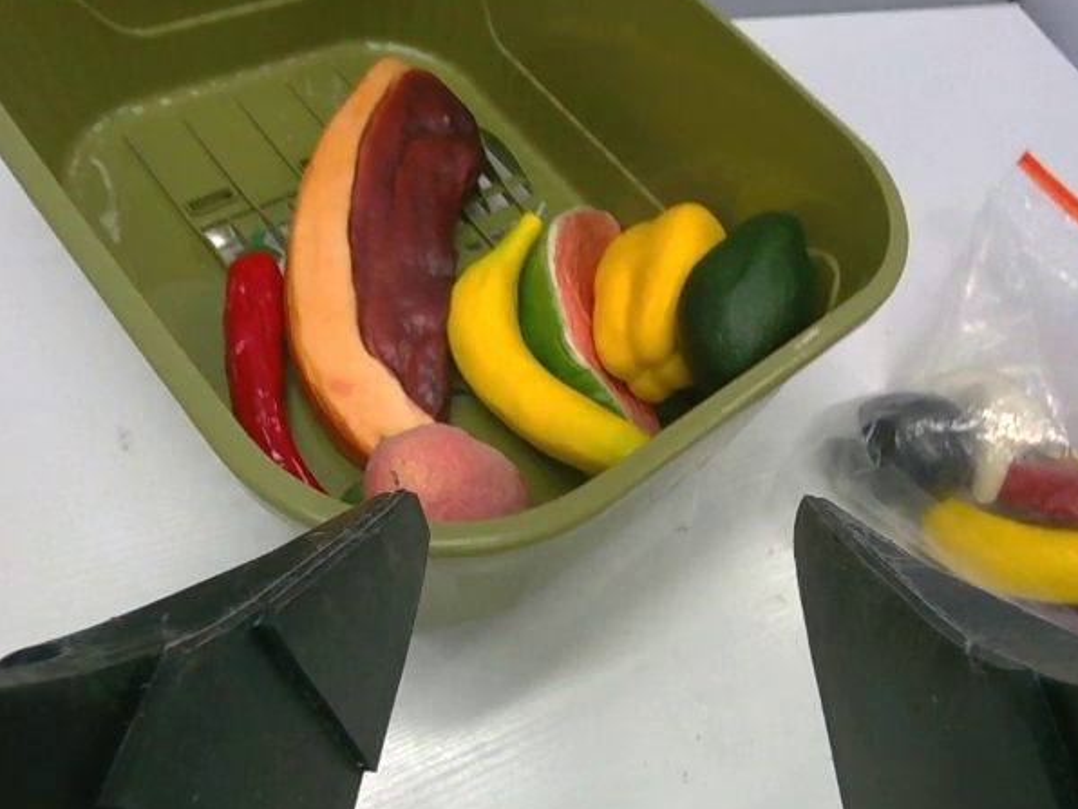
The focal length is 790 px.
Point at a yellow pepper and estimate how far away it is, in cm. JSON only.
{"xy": [652, 295], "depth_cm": 35.6}
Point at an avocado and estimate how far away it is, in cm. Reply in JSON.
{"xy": [747, 295], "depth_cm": 31.7}
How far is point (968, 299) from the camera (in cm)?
54.0
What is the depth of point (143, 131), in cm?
42.7
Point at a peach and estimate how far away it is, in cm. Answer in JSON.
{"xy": [440, 473], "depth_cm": 29.3}
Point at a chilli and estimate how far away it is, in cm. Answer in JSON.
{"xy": [257, 350], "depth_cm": 34.8}
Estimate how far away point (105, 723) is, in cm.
6.1
